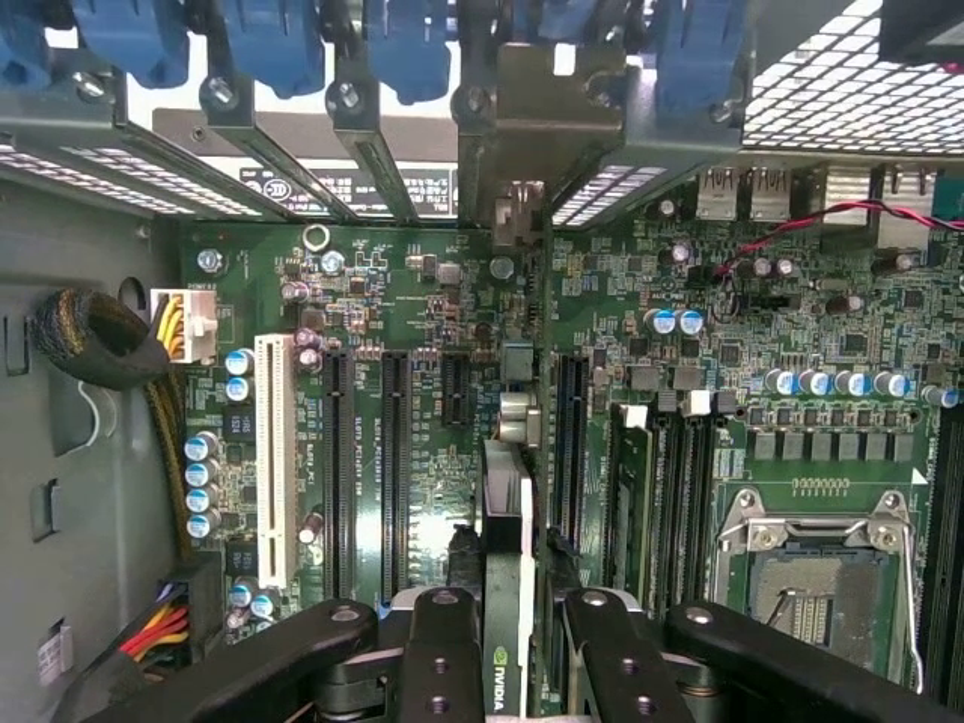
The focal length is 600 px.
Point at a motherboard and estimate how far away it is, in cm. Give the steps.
Location: (728, 440)
Edges: (187, 413), (937, 458)
Span in pixels = √((937 − 187)² + (458 − 413)²) = 751 px
True span ≈ 27.4 cm
Distance from the camera = focal length × true span ÷ span in pixels = 600 × 27.4 ÷ 751 = 21.9 cm
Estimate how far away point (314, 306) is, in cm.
20.5
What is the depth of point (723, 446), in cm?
21.5
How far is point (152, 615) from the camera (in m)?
0.181
